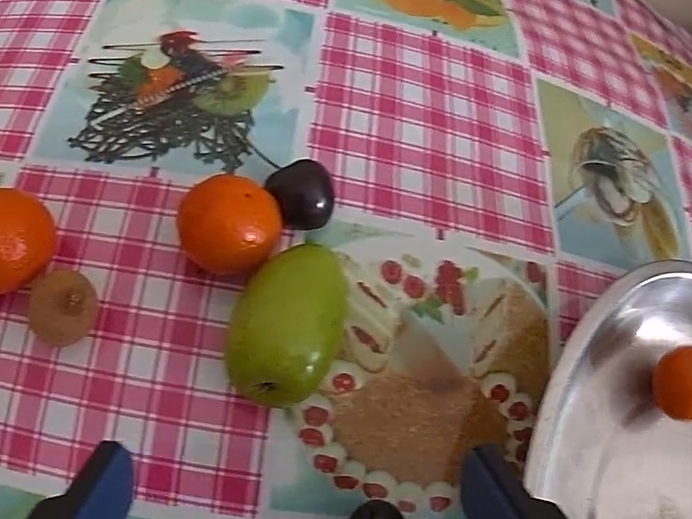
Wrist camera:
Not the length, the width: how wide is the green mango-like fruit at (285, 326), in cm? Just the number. 3.5
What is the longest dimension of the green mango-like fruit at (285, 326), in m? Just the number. 0.054
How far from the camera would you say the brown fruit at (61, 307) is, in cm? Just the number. 15.2
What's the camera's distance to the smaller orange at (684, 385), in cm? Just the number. 17.5
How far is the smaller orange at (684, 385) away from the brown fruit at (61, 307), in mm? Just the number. 254
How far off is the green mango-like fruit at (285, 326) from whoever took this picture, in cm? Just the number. 15.1
